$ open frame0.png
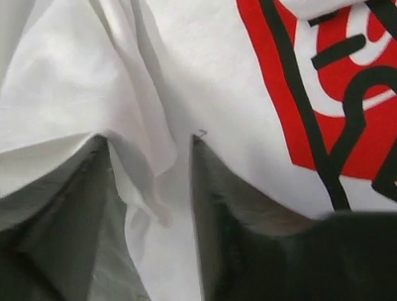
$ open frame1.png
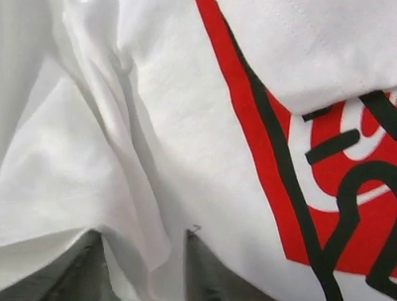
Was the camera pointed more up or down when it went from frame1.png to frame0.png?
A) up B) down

B) down

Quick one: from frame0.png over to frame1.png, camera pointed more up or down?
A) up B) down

A) up

